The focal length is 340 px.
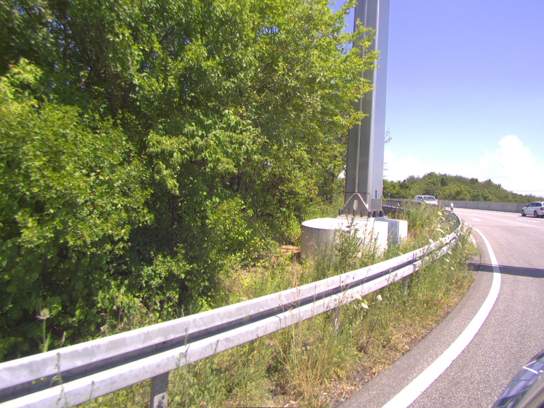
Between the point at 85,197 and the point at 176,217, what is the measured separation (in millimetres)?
2271

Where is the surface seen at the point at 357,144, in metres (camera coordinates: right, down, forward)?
(2.32, -1.56, 9.20)

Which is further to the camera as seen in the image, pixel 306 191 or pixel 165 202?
pixel 306 191

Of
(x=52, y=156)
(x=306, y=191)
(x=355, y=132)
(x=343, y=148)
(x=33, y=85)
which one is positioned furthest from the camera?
(x=306, y=191)

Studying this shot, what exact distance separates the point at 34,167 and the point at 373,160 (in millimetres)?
8063

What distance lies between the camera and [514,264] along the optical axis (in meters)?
8.45

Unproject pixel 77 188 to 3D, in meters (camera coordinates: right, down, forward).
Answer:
(-1.59, -0.12, 2.71)

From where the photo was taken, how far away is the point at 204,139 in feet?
13.5

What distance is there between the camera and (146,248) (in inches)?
177

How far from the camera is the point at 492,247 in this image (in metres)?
11.3

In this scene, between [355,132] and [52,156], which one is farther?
[355,132]

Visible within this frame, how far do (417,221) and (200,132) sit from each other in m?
10.7

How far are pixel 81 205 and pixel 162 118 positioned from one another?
119 inches

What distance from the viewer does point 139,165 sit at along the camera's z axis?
3.94 meters

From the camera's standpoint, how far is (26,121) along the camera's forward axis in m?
2.64

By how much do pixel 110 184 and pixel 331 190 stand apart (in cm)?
1525

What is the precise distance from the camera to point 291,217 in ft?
44.9

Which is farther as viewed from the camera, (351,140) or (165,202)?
(351,140)

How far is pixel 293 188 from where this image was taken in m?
13.5

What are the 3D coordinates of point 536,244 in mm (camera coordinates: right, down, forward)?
(9222, 1348, 12055)

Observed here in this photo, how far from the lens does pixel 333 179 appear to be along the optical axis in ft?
59.2

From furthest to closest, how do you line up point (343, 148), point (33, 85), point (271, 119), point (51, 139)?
point (343, 148), point (271, 119), point (33, 85), point (51, 139)

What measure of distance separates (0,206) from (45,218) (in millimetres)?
522
